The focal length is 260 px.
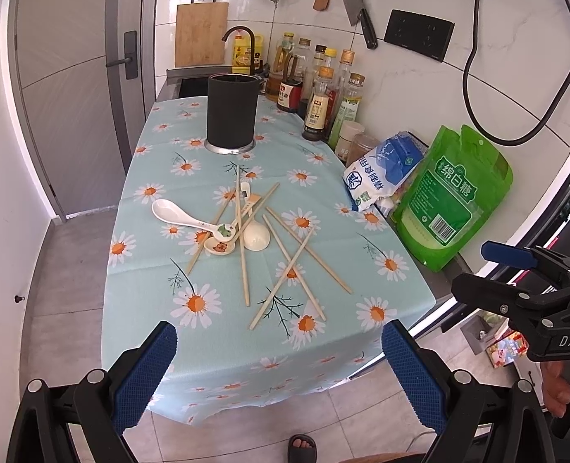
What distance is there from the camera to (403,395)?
3.238 ft

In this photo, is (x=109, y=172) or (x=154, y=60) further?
(x=109, y=172)

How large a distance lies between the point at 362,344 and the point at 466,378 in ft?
1.017

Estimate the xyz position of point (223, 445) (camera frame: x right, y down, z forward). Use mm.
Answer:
(-250, 863, 745)

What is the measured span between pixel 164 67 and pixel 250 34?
1.555 ft

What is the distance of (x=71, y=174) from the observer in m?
1.201

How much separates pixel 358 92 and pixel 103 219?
1.737 metres

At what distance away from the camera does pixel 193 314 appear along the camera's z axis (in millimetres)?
275

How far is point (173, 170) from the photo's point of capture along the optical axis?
0.464m

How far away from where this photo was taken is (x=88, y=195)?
1372mm

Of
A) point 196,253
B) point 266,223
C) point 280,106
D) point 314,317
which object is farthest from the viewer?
point 280,106

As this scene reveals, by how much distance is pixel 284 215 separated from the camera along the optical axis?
0.417m

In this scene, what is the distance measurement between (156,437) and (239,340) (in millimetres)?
974

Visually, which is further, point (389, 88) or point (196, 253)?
point (389, 88)

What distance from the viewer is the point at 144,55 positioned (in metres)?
0.928

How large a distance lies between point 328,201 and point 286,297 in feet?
0.712

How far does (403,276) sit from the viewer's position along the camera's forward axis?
0.364m

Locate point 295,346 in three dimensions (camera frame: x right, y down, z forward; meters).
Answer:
(0.012, 0.129, 0.268)

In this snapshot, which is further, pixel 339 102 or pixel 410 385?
pixel 339 102

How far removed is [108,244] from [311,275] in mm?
1515

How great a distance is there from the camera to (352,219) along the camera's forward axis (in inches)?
17.23

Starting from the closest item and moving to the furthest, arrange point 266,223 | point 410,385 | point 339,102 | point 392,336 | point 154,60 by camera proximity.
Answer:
point 410,385, point 392,336, point 266,223, point 339,102, point 154,60

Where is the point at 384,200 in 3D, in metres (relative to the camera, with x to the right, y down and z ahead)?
(0.188, -0.061, 0.457)
